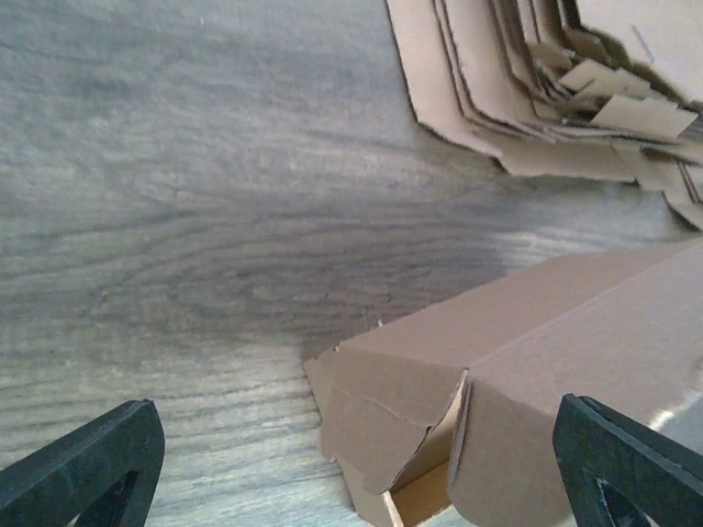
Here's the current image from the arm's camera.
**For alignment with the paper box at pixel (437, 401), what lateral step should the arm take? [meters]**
0.027 meters to the right

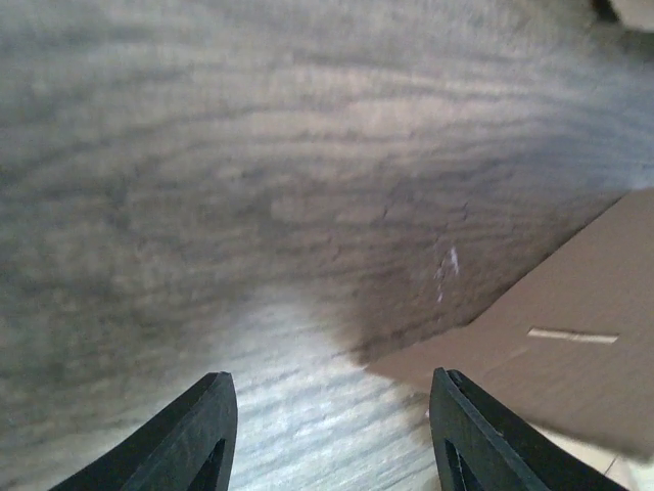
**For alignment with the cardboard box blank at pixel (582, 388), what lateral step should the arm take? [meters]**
0.063 meters to the right

